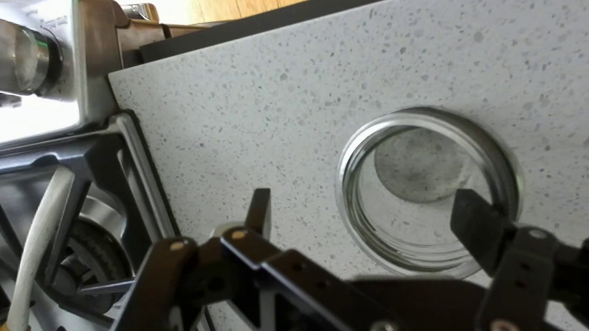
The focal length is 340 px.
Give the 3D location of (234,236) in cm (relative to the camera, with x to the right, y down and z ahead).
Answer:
(-2.1, 2.3, 11.4)

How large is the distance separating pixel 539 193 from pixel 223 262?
0.21 m

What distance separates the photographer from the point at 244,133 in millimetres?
256

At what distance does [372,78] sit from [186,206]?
0.19 metres

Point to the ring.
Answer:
(391,123)

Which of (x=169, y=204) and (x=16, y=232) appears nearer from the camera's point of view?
(x=169, y=204)

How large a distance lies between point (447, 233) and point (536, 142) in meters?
0.08

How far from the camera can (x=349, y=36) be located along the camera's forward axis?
21.2cm

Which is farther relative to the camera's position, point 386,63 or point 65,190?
point 65,190

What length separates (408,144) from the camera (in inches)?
8.79

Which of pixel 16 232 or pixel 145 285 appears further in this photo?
pixel 16 232

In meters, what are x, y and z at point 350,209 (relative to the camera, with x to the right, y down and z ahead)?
(0.038, 0.030, 0.240)

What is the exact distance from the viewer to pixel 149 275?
3.71 inches

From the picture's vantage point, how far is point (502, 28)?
7.43 inches

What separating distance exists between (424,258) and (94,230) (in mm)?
329

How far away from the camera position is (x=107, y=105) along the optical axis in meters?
0.27

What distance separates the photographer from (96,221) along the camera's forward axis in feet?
1.20

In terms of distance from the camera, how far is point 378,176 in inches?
9.33
